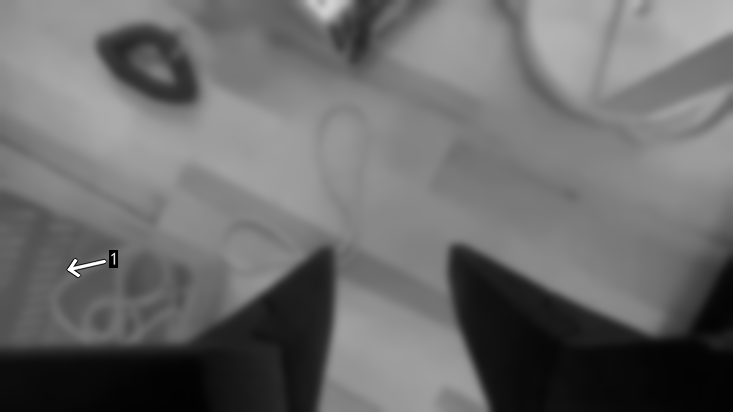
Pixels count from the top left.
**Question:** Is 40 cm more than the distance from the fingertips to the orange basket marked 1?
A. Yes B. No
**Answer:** A

